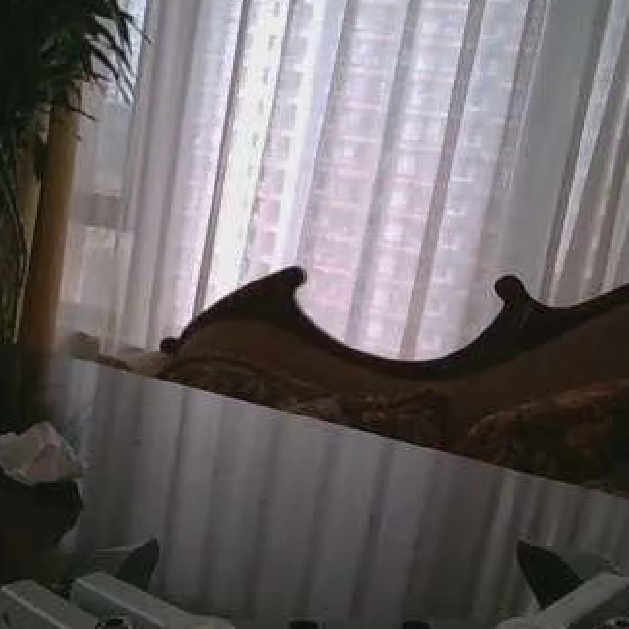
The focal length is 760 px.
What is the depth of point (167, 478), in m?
0.488
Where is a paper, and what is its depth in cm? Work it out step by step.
Location: (33, 457)
Edges: (24, 432), (37, 485)
Apparent size = sqrt((37 - 24)^2 + (485 - 432)^2) = 55 px
Actual size ≈ 3.0 cm
Depth = focal length * actual size / apparent size = 760 * 3.0 / 55 = 41.5 cm
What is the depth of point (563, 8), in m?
2.270
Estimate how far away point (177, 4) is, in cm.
265.6
